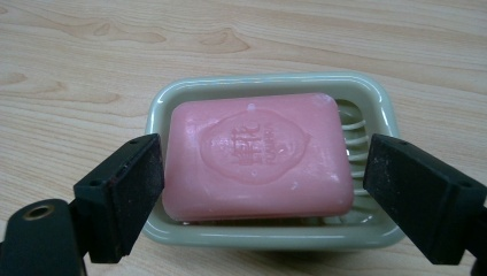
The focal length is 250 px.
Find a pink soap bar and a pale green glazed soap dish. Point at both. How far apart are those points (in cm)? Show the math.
Pink soap bar: pixel (257, 165), depth ~ 10.2 cm
Pale green glazed soap dish: pixel (364, 229), depth ~ 10.1 cm
Gap across the image ~ 5.0 cm
Depth gap = 10.2 - 10.1 = 0.1 cm
Distance = sqrt(gap across the image**2 + depth gap**2) = sqrt(5.0**2 + 0.1**2) = 5.0 cm
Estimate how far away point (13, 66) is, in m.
0.20
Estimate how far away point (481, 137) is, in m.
0.14
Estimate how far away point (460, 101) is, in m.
0.15
